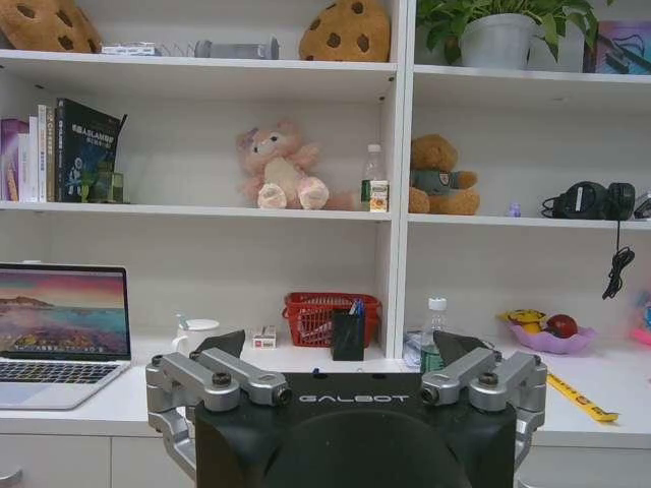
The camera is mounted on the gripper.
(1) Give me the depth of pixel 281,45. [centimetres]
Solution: Its depth is about 112.8 centimetres.
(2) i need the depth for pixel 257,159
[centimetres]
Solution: Maybe 106.8 centimetres.
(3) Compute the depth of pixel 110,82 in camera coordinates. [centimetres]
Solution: Roughly 103.1 centimetres from the viewpoint.
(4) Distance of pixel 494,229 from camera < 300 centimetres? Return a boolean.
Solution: True
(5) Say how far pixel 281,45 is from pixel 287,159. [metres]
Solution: Straight line: 0.344 metres.
